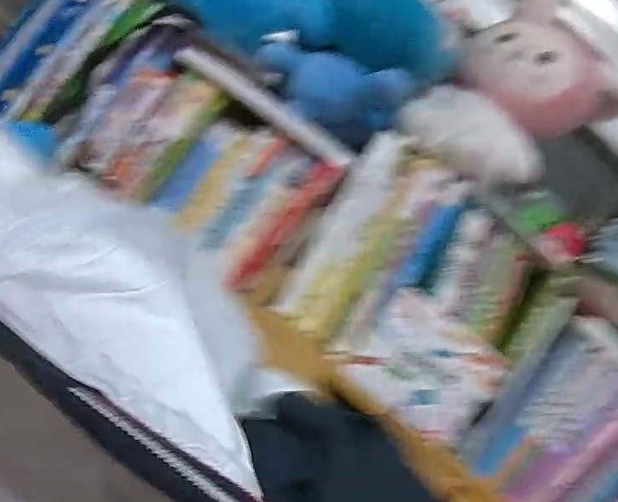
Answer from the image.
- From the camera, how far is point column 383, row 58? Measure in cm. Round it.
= 59
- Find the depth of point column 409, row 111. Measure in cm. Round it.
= 61
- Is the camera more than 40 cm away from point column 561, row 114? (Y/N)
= Y.
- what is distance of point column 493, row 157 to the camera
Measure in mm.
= 602
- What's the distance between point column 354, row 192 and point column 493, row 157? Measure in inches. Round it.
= 6
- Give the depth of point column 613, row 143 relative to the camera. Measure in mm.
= 698
